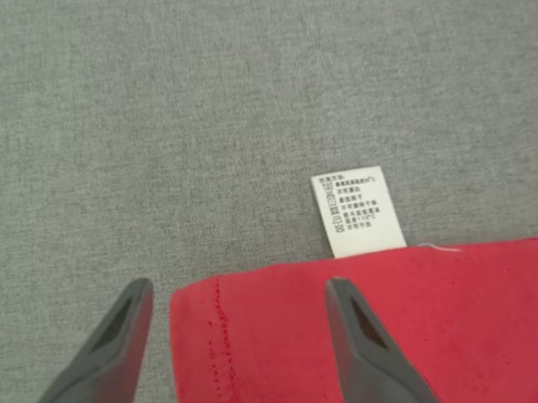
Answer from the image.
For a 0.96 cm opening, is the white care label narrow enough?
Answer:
No.
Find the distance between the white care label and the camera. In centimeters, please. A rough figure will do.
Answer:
14 cm.
